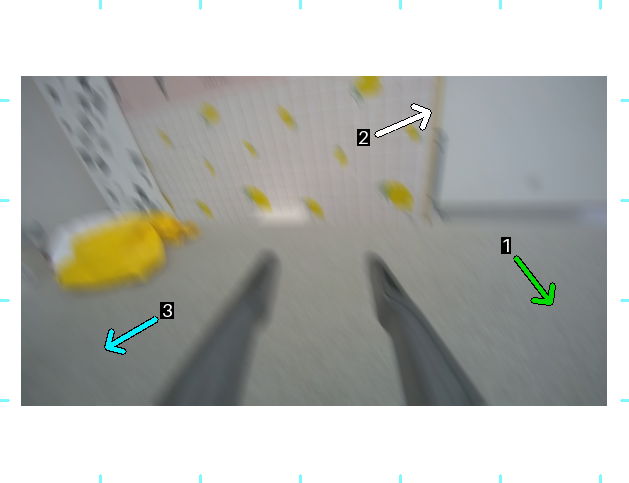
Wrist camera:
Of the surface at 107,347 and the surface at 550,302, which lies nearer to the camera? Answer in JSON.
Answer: {"estimate": "surface at 550,302"}
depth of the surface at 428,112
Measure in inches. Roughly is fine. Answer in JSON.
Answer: {"estimate_in": 25}
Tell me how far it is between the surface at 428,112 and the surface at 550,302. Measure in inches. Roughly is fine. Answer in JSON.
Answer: {"estimate_in": 25}
